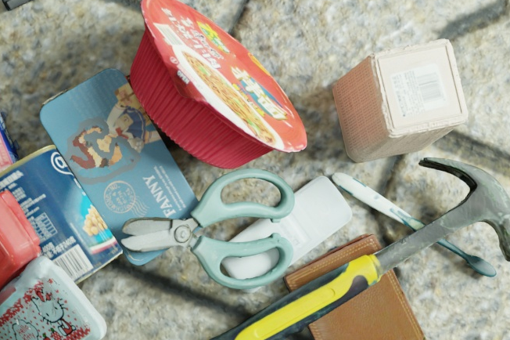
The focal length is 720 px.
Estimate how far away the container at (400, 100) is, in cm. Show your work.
Edge pixels: (337, 115), (462, 86)
Actual size across the line of sight ~ 12.1 cm
Size in pixels = sqrt((462 - 337)**2 + (115 - 86)**2) = 128 px
Depth = focal length * actual size / size in pixels = 720 * 12.1 / 128 = 68.1 cm
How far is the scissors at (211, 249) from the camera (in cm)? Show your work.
Edge pixels: (120, 241), (289, 241)
Actual size across the line of sight ~ 15.4 cm
Size in pixels = 289 - 120 = 169 px
Depth = focal length * actual size / size in pixels = 720 * 15.4 / 169 = 65.6 cm
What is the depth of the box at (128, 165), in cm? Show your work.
Edge pixels: (93, 75), (179, 218)
Actual size across the line of sight ~ 15.4 cm
Size in pixels = sqrt((179 - 93)**2 + (218 - 75)**2) = 167 px
Depth = focal length * actual size / size in pixels = 720 * 15.4 / 167 = 66.4 cm
